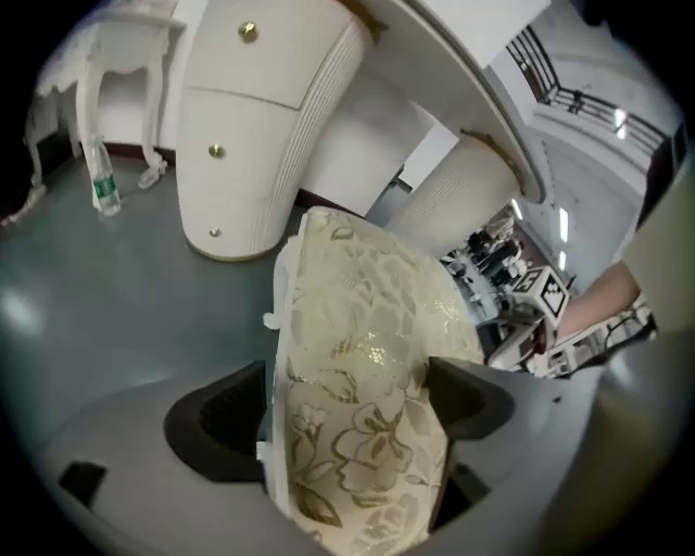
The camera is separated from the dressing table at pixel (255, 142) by 0.258 m.
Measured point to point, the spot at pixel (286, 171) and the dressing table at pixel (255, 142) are 0.111 m apart.
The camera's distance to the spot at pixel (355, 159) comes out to 0.730 m.
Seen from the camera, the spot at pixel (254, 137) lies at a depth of 0.247 m.
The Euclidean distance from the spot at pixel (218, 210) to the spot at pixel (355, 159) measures 0.687 m.
